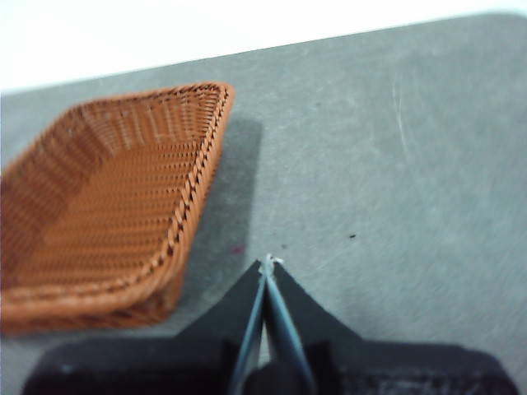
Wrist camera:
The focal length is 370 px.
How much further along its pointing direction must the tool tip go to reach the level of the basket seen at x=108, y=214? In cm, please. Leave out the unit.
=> 19.3
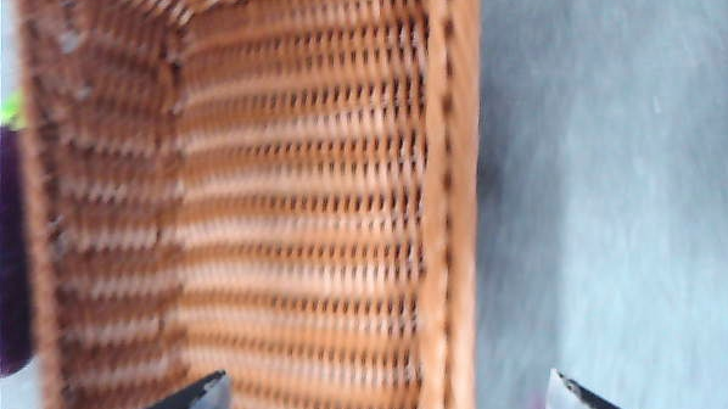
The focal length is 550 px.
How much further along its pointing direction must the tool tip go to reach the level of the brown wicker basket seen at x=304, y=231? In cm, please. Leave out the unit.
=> 11.4
